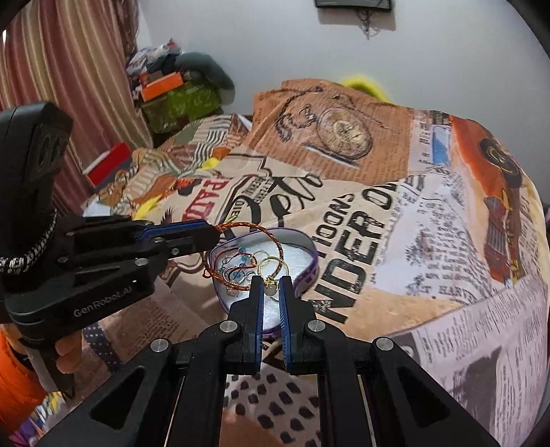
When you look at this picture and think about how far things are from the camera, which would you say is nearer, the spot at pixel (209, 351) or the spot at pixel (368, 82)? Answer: the spot at pixel (209, 351)
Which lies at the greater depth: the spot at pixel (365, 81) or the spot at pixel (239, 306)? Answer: the spot at pixel (365, 81)
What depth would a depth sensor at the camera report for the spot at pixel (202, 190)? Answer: about 11.7 inches
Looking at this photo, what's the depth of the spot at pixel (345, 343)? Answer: about 2.7 inches
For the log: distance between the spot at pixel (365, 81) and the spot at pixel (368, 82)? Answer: about 0.9 inches
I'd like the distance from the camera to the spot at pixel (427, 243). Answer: about 7.8 inches
